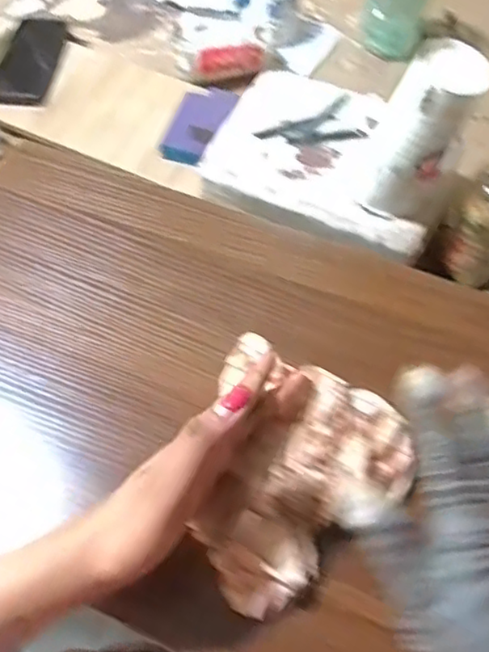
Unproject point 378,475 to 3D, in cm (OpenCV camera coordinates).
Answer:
(8.5, 9.5, 40.0)

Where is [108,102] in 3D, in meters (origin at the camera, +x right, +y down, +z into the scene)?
(-0.190, -0.313, 0.877)

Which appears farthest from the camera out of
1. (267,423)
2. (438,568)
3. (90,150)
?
(90,150)

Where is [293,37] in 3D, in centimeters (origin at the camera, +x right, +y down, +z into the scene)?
(7.5, -44.4, 97.4)

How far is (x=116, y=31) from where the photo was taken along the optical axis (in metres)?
0.996

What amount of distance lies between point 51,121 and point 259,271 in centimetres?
46.9

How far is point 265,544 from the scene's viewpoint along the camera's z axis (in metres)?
0.374

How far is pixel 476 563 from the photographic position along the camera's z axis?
10.76 inches

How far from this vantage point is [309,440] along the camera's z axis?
0.407m

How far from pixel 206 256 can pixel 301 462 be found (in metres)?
0.233

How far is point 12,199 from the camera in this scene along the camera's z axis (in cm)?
54.2

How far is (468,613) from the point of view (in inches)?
10.45

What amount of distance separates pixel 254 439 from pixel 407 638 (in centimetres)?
15.3

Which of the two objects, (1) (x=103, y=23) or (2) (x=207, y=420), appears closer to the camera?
(2) (x=207, y=420)

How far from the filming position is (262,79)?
2.607 ft

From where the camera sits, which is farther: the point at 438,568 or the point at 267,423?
the point at 267,423

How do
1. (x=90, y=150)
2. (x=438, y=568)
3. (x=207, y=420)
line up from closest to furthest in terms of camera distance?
(x=438, y=568), (x=207, y=420), (x=90, y=150)

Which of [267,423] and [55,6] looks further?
[55,6]

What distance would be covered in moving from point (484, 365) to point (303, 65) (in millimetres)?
632

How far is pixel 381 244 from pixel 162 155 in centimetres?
31.1

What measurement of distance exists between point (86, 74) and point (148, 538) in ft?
2.550

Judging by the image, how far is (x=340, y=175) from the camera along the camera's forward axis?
28.33 inches

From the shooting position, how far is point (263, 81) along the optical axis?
2.599ft
